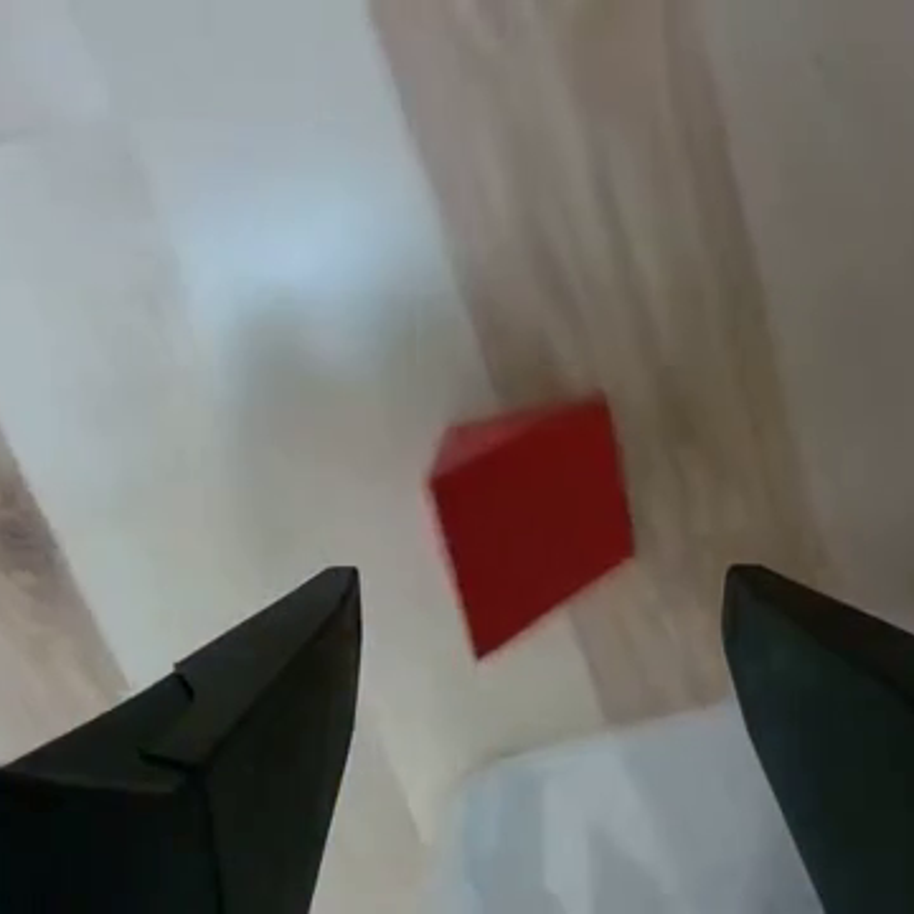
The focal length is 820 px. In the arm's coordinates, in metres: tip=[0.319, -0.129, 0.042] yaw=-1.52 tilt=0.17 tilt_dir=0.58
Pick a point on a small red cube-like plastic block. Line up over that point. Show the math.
Small red cube-like plastic block: pixel (526, 491)
Where the gripper would land: (540, 566)
Offset right in the image ≈ -0.002 m
Offset up in the image ≈ 0.011 m
Image right, in the arm's axes = (cos(yaw), sin(yaw)) = (cos(-1.52), sin(-1.52)) = (0.051, -0.999)
Image up, in the arm's axes = (-sin(yaw), cos(yaw)) = (0.999, 0.051)
Move = offset right × image right + offset up × image up = -0.002 × (0.051, -0.999) + 0.011 × (0.999, 0.051) = (0.011, 0.003) m
Goal = tip + move = (0.319, -0.129) + (0.011, 0.003) = (0.330, -0.126) m
Distance to move = √(0.011² + 0.003²) = 0.011 m
Lined up to begin with (within 0.02 m)? 0.011 < 0.02, so yes
